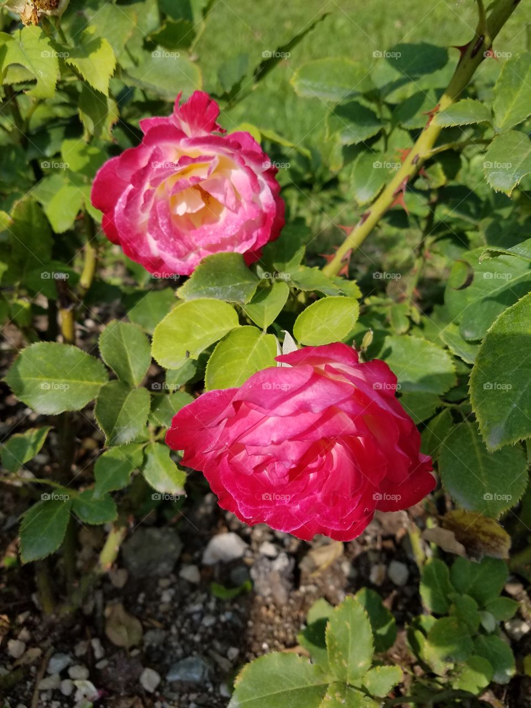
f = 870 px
Length of the straight line joining the pebble at (224,548) and the gray stone at (151,551)? A rough figure will do. -> About 0.04 metres
Depth check: which is nearer the camera, the gray stone at (151,551) or the green leaf at (55,377)? -> The green leaf
Tell me the distance from the viewpoint to the spot at pixel (198,12). A rough figure will do. -> About 0.43 metres
How far does the pebble at (224,548) lie from the point of view of this shot? A rough figure will do. -> About 0.50 metres
I want to know how far the spot at pixel (504,410) is from the camera. A rough figure will do. -> About 0.31 metres
What's the additional depth of the spot at pixel (172,133) compared with the spot at pixel (263,415)? A rough figure will do. -> About 0.05 metres
